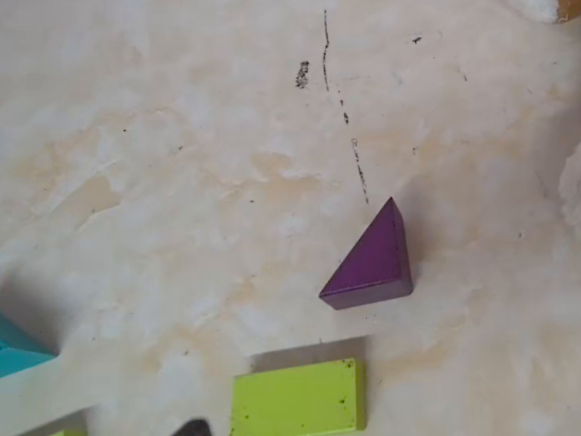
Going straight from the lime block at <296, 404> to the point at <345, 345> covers 3.5 cm.
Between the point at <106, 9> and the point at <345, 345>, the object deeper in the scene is the point at <106, 9>.
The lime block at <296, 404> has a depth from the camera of 26.1 cm.
